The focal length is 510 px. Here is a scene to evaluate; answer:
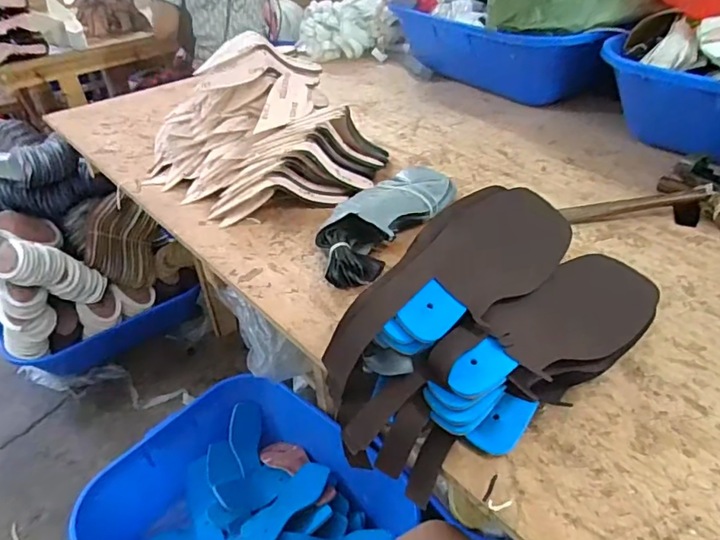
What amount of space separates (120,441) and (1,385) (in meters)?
0.462

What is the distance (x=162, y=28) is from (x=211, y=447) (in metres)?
1.399

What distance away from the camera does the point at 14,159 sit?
1.345m

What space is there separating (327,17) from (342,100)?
0.361m

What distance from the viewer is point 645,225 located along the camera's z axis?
2.464ft

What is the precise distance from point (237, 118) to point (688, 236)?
0.732 meters

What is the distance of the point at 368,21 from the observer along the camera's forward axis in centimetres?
150.9

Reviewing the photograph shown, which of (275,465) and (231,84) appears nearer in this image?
(231,84)

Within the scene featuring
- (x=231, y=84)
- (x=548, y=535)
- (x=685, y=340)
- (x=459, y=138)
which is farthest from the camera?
(x=459, y=138)

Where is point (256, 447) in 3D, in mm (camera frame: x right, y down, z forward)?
(-248, 424, 1214)

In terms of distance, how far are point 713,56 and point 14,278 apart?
1.550 m

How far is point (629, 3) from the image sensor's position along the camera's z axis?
97.1 centimetres

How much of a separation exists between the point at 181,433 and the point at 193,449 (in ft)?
0.156

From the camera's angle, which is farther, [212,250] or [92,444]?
[92,444]

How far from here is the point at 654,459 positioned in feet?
1.491

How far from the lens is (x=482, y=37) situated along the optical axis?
1.111 metres

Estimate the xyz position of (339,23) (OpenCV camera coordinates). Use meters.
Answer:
(-0.058, -0.713, 1.472)

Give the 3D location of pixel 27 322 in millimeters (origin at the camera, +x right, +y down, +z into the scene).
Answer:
(-869, 138, 1330)

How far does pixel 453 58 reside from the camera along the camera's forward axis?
122.4 centimetres

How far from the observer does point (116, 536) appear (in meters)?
1.043

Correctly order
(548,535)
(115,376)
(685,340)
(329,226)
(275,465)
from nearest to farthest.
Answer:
(548,535), (685,340), (329,226), (275,465), (115,376)

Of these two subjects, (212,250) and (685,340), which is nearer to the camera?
(685,340)

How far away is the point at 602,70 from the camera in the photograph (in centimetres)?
104.9
